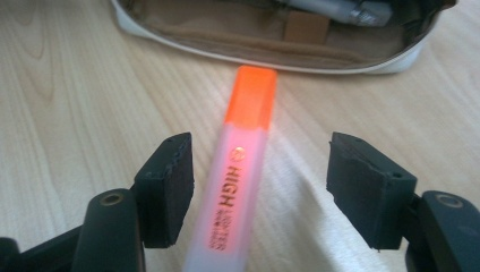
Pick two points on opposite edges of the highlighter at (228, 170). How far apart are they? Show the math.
Real span ≈ 2.3 cm
Opposite edges: (212, 166), (259, 179)
Span in pixels = √((259 − 212)² + (179 − 166)²) = 49 px
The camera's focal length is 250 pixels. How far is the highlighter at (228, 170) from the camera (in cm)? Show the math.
Depth = focal length × real span / span in pixels = 250 × 2.3 / 49 = 11.7 cm
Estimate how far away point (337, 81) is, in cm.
15.2
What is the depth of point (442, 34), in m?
0.17
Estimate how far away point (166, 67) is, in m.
0.16
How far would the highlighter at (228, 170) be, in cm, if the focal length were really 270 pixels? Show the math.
Depth = focal length × real span / span in pixels = 270 × 2.3 / 49 = 12.7 cm
